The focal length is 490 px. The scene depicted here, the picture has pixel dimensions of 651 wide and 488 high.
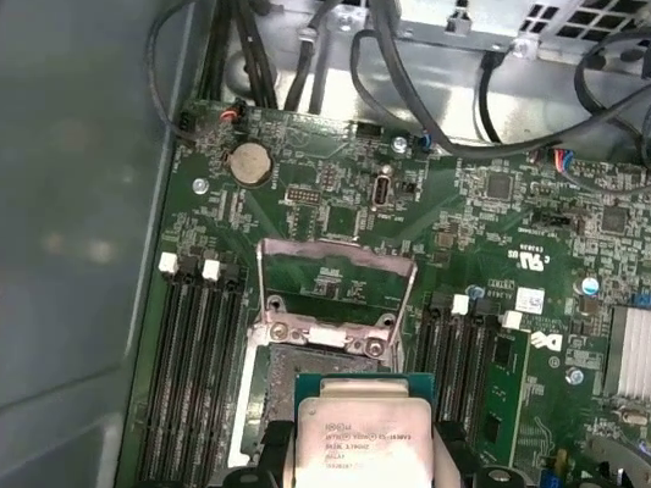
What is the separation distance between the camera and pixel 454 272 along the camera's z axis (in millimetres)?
235

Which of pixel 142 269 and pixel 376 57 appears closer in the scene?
pixel 142 269

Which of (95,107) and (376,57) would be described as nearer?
(95,107)

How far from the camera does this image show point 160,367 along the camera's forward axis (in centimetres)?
23.4

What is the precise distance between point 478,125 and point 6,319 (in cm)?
22.1

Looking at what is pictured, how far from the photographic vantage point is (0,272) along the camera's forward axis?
0.441 ft

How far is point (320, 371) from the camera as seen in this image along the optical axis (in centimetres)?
23.0

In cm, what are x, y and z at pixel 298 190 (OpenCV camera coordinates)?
(-1.3, -2.6, 24.0)

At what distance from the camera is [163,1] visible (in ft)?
0.693

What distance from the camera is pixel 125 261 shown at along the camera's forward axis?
215 millimetres

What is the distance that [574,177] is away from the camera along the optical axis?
22.1 centimetres

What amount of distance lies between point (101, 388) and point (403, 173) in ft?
0.557

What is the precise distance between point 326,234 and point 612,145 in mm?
156

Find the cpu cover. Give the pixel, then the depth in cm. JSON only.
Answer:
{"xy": [338, 248], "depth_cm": 23.4}

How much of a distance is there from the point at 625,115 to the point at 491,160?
70 millimetres

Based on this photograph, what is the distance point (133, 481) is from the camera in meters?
0.231

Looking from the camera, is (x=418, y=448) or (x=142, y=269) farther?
(x=142, y=269)

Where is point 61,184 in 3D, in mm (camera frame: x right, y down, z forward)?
(-84, -19, 155)
